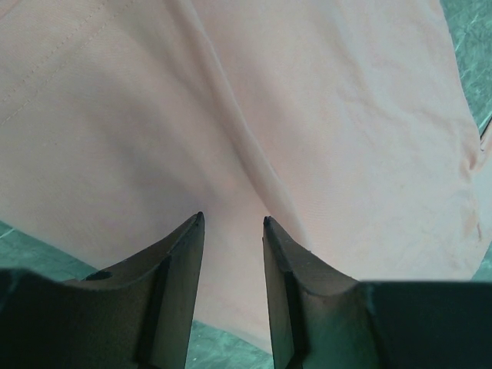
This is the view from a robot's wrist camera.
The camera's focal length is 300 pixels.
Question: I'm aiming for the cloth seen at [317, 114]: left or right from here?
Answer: right

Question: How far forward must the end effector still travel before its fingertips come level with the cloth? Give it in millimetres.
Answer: 105 millimetres

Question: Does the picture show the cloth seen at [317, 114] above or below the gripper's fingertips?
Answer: above

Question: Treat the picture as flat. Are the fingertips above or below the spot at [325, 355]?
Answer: above

